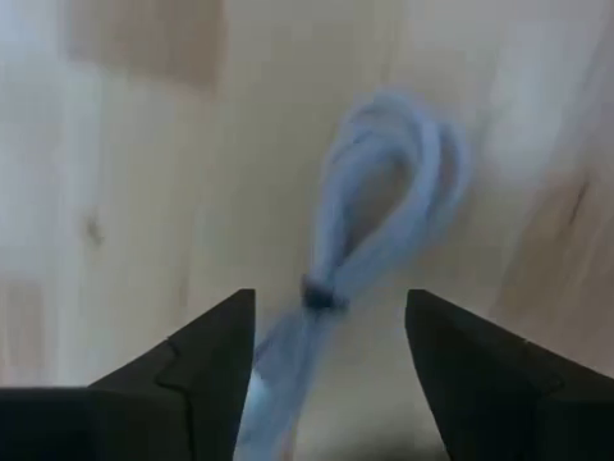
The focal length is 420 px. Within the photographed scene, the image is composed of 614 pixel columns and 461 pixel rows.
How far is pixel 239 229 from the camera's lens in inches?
4.86

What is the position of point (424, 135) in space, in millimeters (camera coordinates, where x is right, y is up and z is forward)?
(30, 24, 108)

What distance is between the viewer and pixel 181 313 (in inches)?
5.26

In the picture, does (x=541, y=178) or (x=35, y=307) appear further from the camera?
(x=35, y=307)

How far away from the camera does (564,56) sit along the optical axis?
10.0 cm

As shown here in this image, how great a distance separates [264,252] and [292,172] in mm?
26

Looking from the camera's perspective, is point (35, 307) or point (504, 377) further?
point (35, 307)

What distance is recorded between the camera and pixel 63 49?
118 mm

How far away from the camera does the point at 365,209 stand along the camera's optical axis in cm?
11.6

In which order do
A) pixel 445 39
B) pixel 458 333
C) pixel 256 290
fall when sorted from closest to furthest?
pixel 458 333 → pixel 445 39 → pixel 256 290

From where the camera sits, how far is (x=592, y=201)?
4.21 inches

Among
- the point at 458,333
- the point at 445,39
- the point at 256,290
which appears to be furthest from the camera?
the point at 256,290

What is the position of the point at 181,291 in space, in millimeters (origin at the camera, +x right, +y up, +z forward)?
(-40, -19, 132)

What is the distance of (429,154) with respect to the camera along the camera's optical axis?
109mm

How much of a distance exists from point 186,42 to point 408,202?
0.244 ft

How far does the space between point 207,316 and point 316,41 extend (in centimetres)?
7.4

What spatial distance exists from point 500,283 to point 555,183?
0.096ft

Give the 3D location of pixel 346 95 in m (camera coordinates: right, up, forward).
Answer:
(0.010, 0.035, 0.110)

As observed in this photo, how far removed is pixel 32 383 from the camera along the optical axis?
0.498ft

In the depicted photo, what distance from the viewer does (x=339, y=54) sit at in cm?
10.7

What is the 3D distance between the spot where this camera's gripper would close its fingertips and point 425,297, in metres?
0.023

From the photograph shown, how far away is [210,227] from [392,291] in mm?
57

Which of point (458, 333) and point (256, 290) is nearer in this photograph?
point (458, 333)

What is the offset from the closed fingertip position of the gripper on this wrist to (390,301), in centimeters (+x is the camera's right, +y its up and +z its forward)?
(1.7, -0.1, 1.3)

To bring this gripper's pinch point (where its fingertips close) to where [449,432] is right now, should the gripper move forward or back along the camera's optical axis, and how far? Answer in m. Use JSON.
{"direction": "back", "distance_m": 0.024}

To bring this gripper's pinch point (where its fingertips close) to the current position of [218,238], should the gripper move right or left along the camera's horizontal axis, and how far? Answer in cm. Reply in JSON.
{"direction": "left", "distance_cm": 3.4}

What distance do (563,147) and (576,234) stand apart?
0.023m
